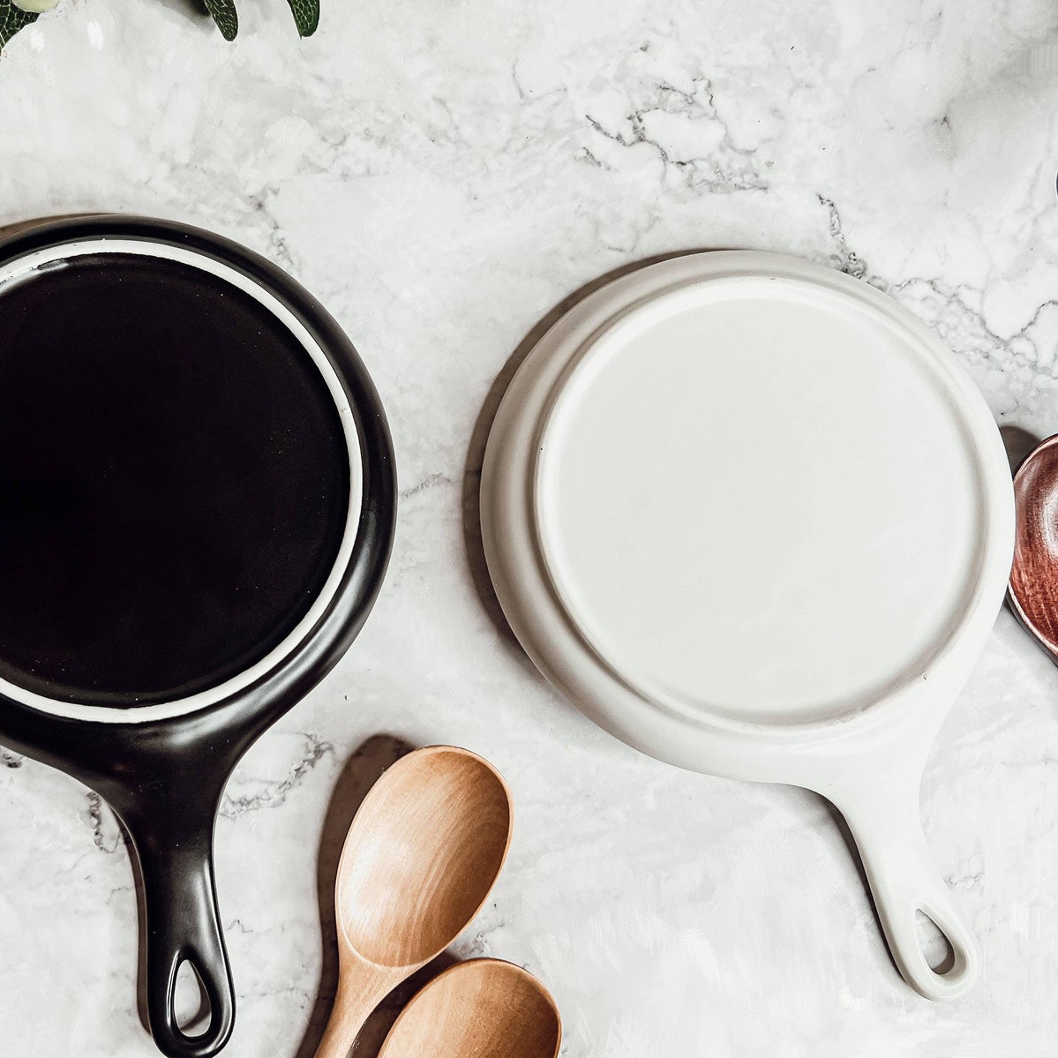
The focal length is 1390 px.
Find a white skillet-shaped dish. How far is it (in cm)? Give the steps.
Position in the image: (762, 542)
Edge pixels: (625, 276), (977, 975)
Size in the image = sqrt((977 - 625)**2 + (975 - 276)**2) = 783 px
True size ~ 24.8 cm
Distance = focal length * true size / size in the image = 1390 * 24.8 / 783 = 44.0 cm
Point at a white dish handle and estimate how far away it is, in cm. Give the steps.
Position in the image: (903, 866)
Edge pixels: (865, 755), (951, 998)
Size in the image = sqrt((951 - 865)**2 + (998 - 755)**2) = 258 px
True size ~ 8.4 cm
Distance = focal length * true size / size in the image = 1390 * 8.4 / 258 = 45.3 cm
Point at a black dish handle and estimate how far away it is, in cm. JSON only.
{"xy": [183, 930], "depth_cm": 42.2}
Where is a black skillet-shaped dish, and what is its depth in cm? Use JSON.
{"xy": [121, 530], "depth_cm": 41.4}
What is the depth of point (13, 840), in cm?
43.9
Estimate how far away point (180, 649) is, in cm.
41.4
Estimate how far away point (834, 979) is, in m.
0.469
